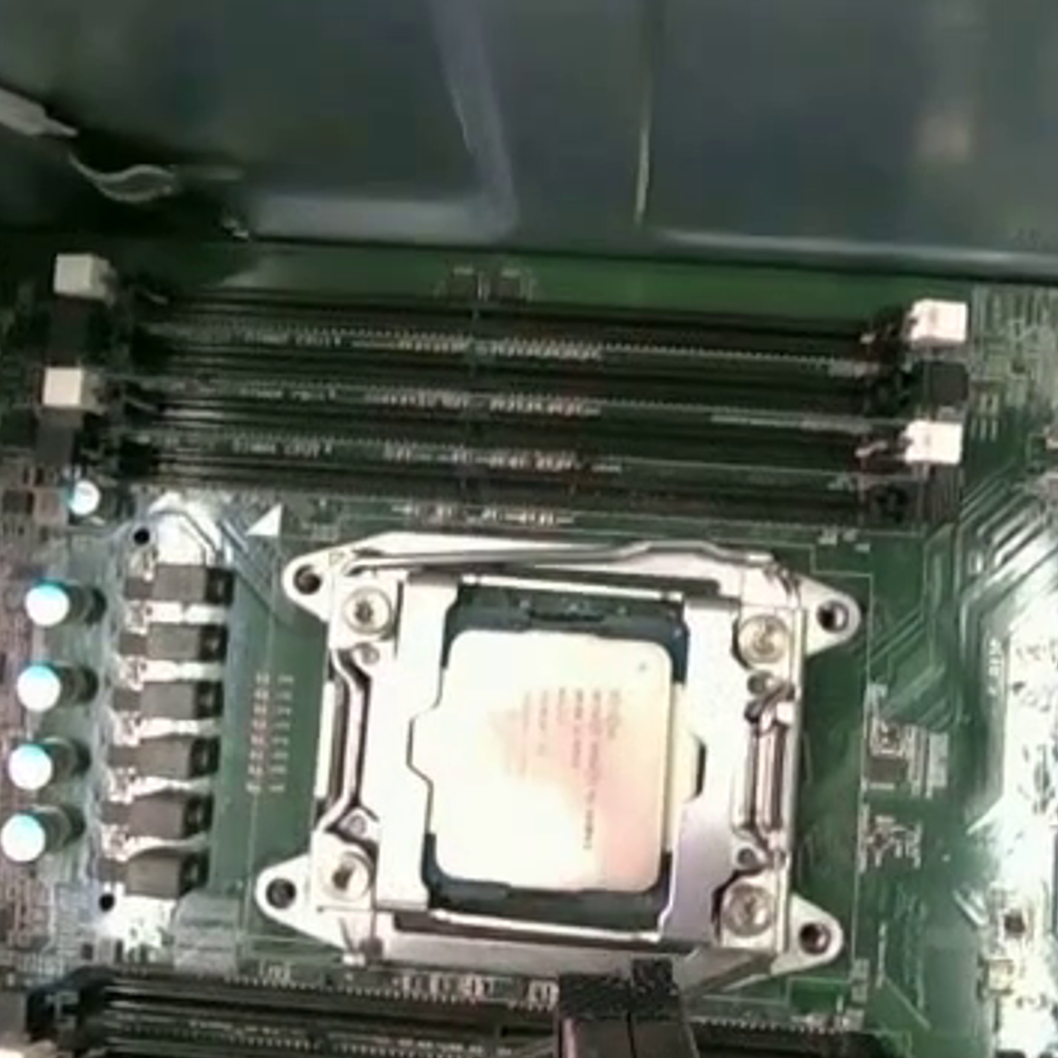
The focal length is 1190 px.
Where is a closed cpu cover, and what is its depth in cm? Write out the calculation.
Location: (754, 793)
Edges: (320, 744), (797, 770)
Apparent span = sqrt((797 - 320)**2 + (770 - 744)**2) = 478 px
Actual span ~ 8.3 cm
Distance from the camera = focal length * actual span / apparent span = 1190 * 8.3 / 478 = 20.7 cm
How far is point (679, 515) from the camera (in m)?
0.212
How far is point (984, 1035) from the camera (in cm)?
20.4
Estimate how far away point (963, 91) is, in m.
0.152
